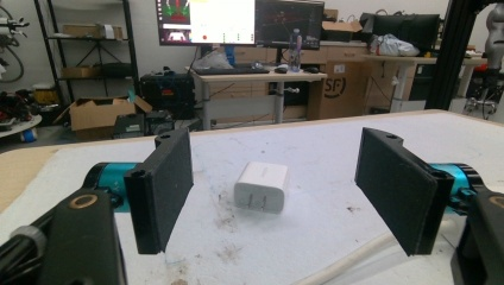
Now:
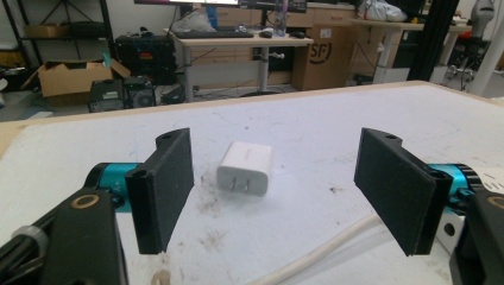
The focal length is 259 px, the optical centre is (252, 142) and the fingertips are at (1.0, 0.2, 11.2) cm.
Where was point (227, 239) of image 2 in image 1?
[244, 252]
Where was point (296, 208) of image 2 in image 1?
[313, 225]
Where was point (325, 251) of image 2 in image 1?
[343, 265]
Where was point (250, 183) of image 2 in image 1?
[266, 200]
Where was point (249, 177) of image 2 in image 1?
[266, 193]
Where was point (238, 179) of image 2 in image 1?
[255, 196]
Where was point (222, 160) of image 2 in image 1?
[239, 178]
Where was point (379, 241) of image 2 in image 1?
[401, 260]
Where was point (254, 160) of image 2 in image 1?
[271, 178]
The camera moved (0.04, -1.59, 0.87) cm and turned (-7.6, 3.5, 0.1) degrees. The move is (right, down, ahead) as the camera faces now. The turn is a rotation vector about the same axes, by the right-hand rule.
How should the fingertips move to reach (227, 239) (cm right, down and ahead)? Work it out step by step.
Same point in image 1: (244, 252)
Lens distortion: small
Corrected for the turn = (244, 252) rotated by (7.6, -3.5, -0.1) degrees = (229, 214)
Parallax in y = 214 - 239 = -25 px
Pixels from centre = 214 - 142 = 72 px
Depth = (focal length * move down - pixels from centre * move ahead) / parallax = (259 * (-1.59) - 72 * 0.87) / (-25) = (-411.81 - 62.64) / (-25) = -474.45 / (-25) = 19.0 cm
Right of the camera = (x - centre x) * depth / focal length = (227 - 252) * 19.0 / 259 = -1.8 cm
Down from the camera = (y - centre y) * depth / focal length = (239 - 142) * 19.0 / 259 = 7.1 cm
From the fingertips = (right, down, depth) - fingertips = (-1.8, 7.1, 19.0) - (1.0, 0.2, 11.2) = (-2.8, 6.9, 7.8) cm
Between the fingers? no
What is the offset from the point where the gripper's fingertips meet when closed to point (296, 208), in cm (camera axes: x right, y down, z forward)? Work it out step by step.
Same point in image 1: (313, 225)
Lens distortion: small
Corrected for the turn = (313, 225) rotated by (7.6, -3.5, -0.1) degrees = (295, 188)
Parallax in y = 188 - 208 = -20 px
Pixels from centre = 188 - 142 = 46 px
Depth = (focal length * move down - pixels from centre * move ahead) / parallax = (259 * (-1.59) - 46 * 0.87) / (-20) = (-411.81 - 40.02) / (-20) = -451.83 / (-20) = 22.6 cm
Right of the camera = (x - centre x) * depth / focal length = (296 - 252) * 22.6 / 259 = 3.8 cm
Down from the camera = (y - centre y) * depth / focal length = (208 - 142) * 22.6 / 259 = 5.8 cm
From the fingertips = (right, down, depth) - fingertips = (3.8, 5.8, 22.6) - (1.0, 0.2, 11.2) = (2.8, 5.6, 11.4) cm
Between the fingers? no
